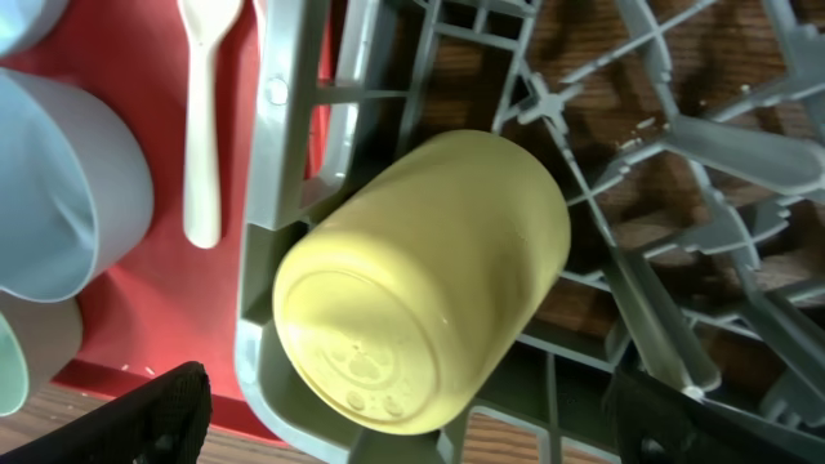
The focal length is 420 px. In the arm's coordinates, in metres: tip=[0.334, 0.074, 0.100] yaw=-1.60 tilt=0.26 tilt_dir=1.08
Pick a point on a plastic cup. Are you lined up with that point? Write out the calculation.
Plastic cup: pixel (419, 279)
Where the gripper would land: (410, 376)
Gap right in the picture: about 0.001 m
Gap up in the picture: about 0.023 m
Picture right, in the arm's axes = (cos(yaw), sin(yaw)) = (cos(-1.60), sin(-1.60)) = (-0.029, -1.000)
Picture up, in the arm's axes = (-sin(yaw), cos(yaw)) = (1.000, -0.029)
Move = gap right * picture right + gap up * picture up = 0.001 * (-0.029, -1.000) + 0.023 * (1.000, -0.029) = (0.023, -0.002) m
Goal = tip + move = (0.334, 0.074) + (0.023, -0.002) = (0.357, 0.072) m
Length of the move = sqrt(0.023^2 + (-0.002)^2) = 0.023 m
Lined up (within 0.02 m)? 0.023 >= 0.02, so no
